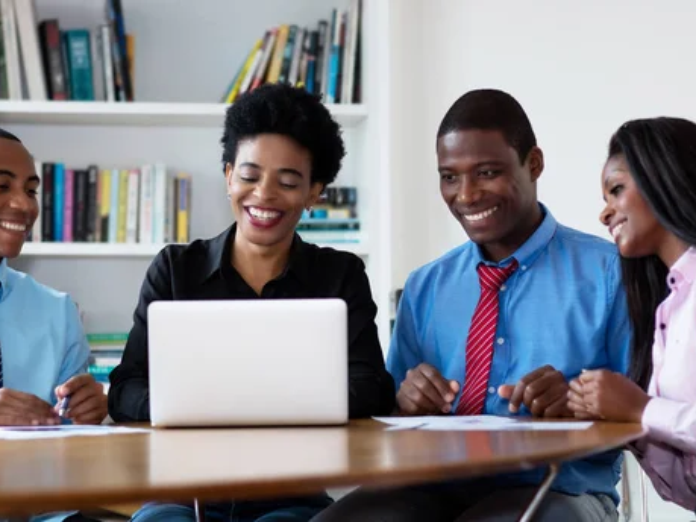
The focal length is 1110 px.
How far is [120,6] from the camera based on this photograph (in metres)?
3.63

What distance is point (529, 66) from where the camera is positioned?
138 inches

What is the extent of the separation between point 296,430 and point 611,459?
2.03 ft

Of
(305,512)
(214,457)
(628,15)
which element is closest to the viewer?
(214,457)

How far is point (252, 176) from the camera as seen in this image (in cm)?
215

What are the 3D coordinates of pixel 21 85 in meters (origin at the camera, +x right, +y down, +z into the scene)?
(-1.05, -0.56, 3.56)

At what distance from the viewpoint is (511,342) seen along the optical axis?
2024mm

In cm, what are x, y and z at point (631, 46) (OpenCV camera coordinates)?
(83, -63, 326)

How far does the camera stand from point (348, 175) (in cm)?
389

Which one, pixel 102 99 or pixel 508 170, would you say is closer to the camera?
pixel 508 170

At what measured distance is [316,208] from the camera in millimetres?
3679

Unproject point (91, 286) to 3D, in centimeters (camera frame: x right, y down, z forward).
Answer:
(-86, 8, 372)

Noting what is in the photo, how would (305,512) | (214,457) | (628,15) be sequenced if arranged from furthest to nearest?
(628,15) → (305,512) → (214,457)

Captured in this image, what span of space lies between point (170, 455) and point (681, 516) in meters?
2.42

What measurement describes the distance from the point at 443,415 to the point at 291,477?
99 cm

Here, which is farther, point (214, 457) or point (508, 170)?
point (508, 170)

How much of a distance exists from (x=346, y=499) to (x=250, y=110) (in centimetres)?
85

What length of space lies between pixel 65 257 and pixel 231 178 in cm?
164

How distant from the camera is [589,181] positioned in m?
3.36

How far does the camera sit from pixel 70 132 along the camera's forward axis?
12.2 ft

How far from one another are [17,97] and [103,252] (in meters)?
0.56

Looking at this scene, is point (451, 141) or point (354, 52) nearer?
point (451, 141)

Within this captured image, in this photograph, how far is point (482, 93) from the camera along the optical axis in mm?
2166
